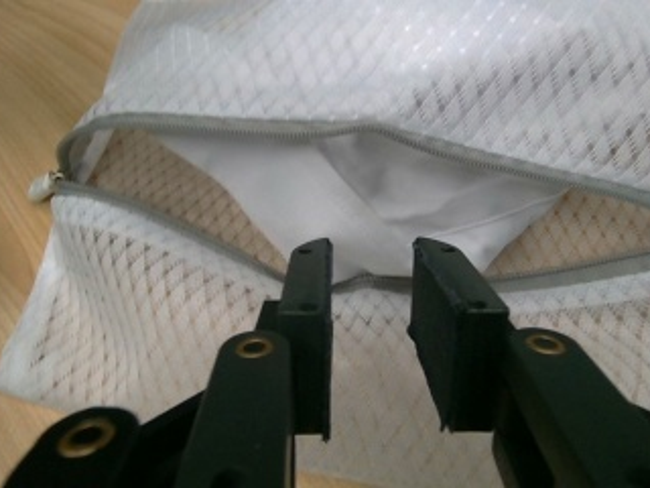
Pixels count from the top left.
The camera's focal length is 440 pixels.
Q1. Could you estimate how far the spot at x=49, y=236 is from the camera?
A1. 7.0 in

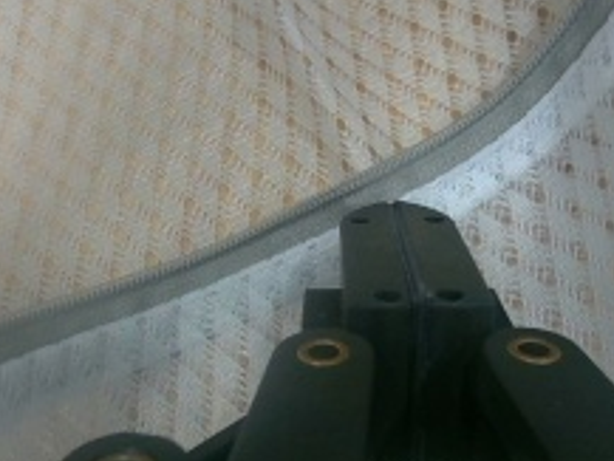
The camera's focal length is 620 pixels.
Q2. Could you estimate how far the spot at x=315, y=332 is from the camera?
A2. 3.0 in

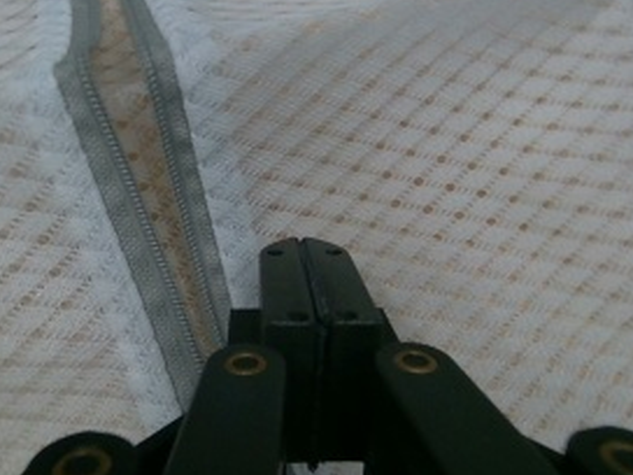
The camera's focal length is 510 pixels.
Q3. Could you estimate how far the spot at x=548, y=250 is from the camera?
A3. 5.9 in

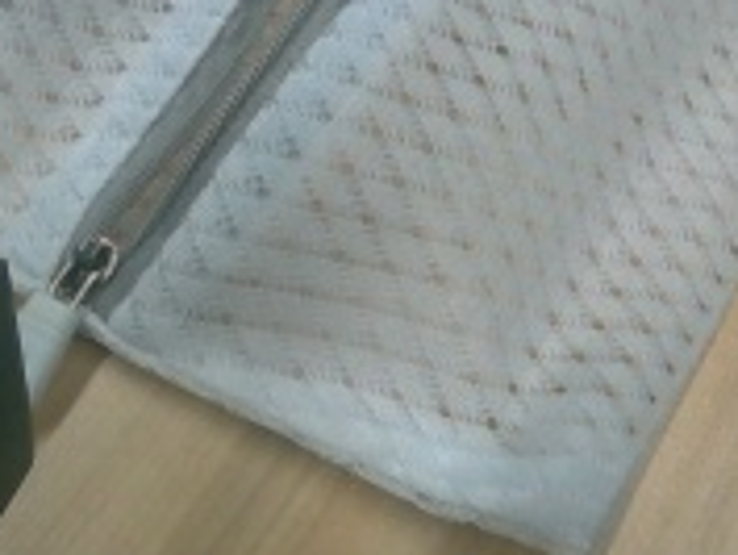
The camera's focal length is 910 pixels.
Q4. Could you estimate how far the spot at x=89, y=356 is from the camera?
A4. 5.4 in

